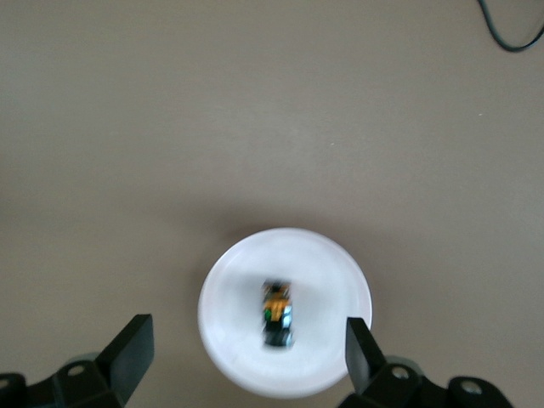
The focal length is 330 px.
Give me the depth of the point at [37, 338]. 14.8 inches
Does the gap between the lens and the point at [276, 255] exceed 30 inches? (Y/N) N
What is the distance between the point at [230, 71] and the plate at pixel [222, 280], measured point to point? 8.8 inches
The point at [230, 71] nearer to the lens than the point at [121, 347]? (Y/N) N
